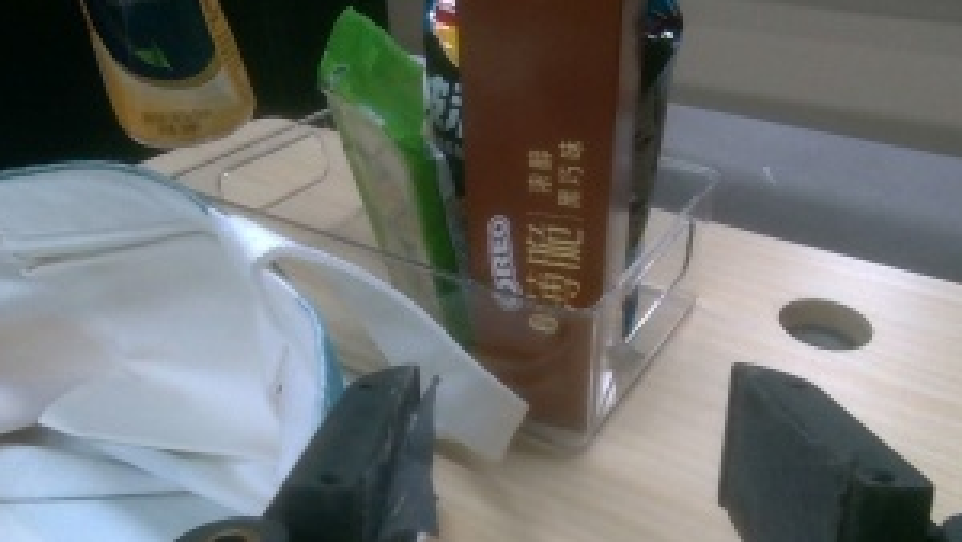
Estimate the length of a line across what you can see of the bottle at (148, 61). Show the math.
Real size ≈ 5.7 cm
Edges: (100, 75), (232, 37)
Apparent size = √((232 - 100)² + (75 - 37)²) = 137 px
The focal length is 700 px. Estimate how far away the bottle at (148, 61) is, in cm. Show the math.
Distance from the camera = focal length × real size / apparent size = 700 × 5.7 / 137 = 29.1 cm
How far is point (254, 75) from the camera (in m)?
1.43
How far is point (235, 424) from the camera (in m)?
0.30
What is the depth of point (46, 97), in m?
1.18
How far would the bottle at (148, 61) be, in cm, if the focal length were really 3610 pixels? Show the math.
Distance from the camera = focal length × real size / apparent size = 3610 × 5.7 / 137 = 150.2 cm
